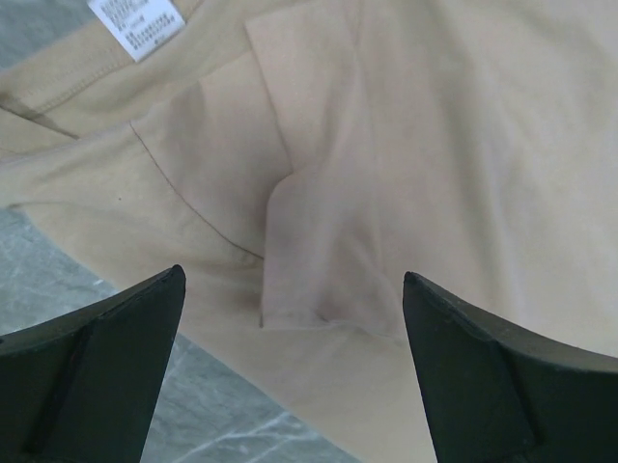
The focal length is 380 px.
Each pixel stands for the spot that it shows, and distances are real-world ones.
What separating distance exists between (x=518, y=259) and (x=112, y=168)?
265mm

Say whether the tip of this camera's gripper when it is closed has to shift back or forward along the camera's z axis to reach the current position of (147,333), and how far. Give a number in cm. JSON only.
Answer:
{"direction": "back", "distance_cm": 3.3}

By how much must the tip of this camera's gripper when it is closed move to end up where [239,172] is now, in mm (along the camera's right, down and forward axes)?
(-32, -52, 64)

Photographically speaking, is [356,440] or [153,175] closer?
[153,175]

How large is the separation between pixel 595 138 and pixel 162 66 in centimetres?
27.4

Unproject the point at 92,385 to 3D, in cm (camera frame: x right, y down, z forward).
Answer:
(-5.0, 3.5, 8.7)

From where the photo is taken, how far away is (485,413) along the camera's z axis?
0.08m

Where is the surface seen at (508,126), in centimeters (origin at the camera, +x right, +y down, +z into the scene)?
(12.7, -6.8, 23.7)

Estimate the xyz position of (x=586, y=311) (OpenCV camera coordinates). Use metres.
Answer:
(0.214, 0.059, 0.287)

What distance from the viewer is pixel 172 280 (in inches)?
5.41

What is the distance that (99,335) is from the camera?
0.09 meters

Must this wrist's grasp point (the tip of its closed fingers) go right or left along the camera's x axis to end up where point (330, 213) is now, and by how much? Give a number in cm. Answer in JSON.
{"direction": "right", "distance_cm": 2.0}

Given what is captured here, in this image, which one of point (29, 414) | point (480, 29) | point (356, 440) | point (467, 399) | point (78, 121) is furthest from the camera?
point (356, 440)

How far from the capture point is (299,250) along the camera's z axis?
0.23 metres

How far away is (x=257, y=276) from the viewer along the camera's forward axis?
0.755 ft

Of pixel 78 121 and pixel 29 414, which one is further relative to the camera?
pixel 78 121

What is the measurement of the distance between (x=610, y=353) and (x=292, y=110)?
317 mm

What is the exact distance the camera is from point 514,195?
0.25 m

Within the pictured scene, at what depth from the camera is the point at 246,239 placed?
0.22m

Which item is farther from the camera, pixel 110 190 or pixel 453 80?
pixel 453 80

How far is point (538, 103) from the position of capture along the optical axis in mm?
237

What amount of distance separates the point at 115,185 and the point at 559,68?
27.4cm

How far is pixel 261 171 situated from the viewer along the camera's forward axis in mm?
215

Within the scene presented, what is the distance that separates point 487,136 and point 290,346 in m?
0.18

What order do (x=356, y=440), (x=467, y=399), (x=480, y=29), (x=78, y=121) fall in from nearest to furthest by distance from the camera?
(x=467, y=399)
(x=78, y=121)
(x=480, y=29)
(x=356, y=440)

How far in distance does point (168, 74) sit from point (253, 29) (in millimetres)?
50

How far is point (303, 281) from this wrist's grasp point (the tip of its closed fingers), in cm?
8.8
